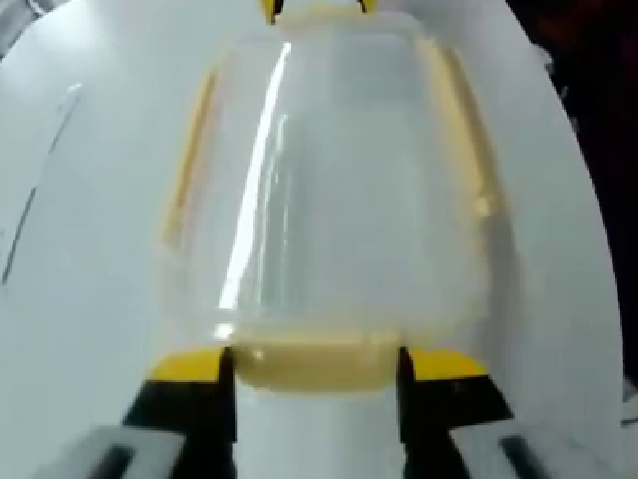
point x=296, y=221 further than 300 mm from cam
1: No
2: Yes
1
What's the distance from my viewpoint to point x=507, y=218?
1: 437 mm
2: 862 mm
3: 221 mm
3
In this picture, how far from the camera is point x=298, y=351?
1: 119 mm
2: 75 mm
1
